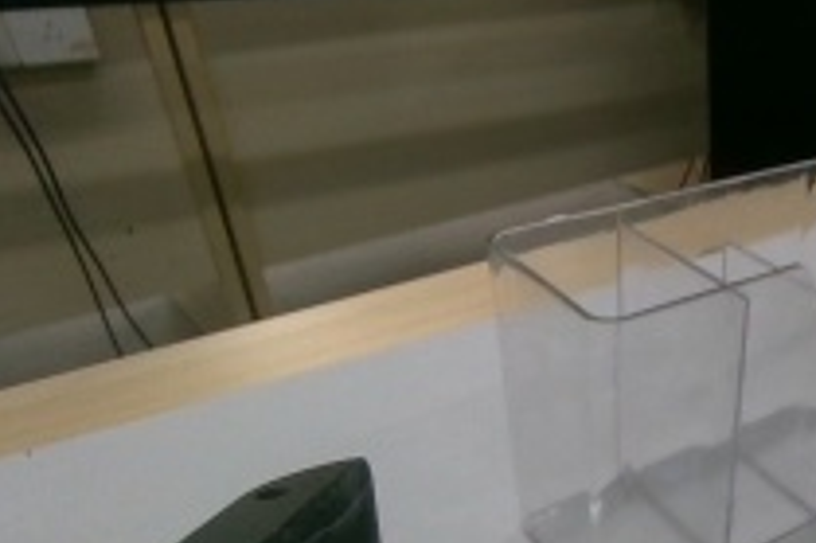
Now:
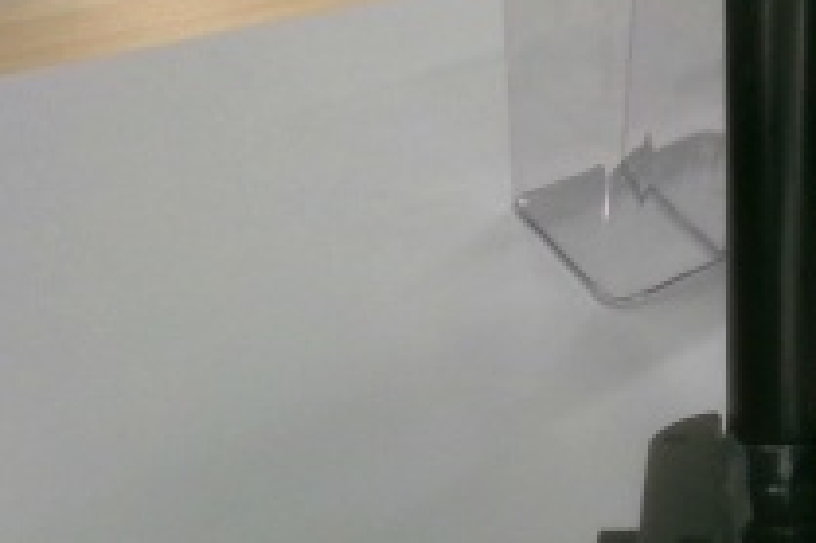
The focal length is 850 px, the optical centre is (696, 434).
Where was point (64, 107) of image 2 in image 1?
[127, 458]
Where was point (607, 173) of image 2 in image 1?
[592, 496]
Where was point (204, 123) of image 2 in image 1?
[247, 464]
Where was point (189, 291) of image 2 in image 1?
out of view
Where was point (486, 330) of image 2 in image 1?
out of view
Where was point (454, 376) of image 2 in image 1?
out of view
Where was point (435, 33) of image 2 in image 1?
[464, 366]
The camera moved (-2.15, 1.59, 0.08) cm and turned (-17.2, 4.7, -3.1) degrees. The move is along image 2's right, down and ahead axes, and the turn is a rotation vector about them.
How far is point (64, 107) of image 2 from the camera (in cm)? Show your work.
Same point in image 1: (127, 458)
Lens distortion: small
With the camera's turn undone = (127, 458) rotated by (17.2, -4.7, 3.1) degrees = (-3, 153)
Parallax in x = -3 − 64 = -67 px
Pixels from centre = -3 − 696 = -699 px
Depth = (focal length × move right − pixels from centre × move ahead) ÷ parallax = (850 × (-2.15) − (-699) × 0.08) ÷ (-67) = (-1827.5 − (-55.92)) ÷ (-67) = -1771.58 ÷ (-67) = 26.4 cm
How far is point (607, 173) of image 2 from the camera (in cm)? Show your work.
Same point in image 1: (592, 496)
Lens distortion: small
With the camera's turn undone = (592, 496) rotated by (17.2, -4.7, 3.1) degrees = (520, 228)
Parallax in x = 520 − 607 = -87 px
Pixels from centre = 520 − 696 = -176 px
Depth = (focal length × move right − pixels from centre × move ahead) ÷ parallax = (850 × (-2.15) − (-176) × 0.08) ÷ (-87) = (-1827.5 − (-14.08)) ÷ (-87) = -1813.42 ÷ (-87) = 20.8 cm
